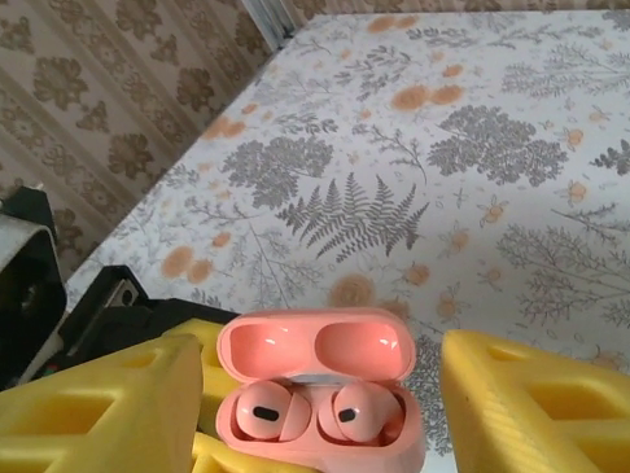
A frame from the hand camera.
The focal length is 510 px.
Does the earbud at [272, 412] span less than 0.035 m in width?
Yes

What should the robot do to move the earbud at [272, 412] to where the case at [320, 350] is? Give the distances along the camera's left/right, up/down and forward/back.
Right: 0.013 m; up: 0.014 m; forward: 0.008 m

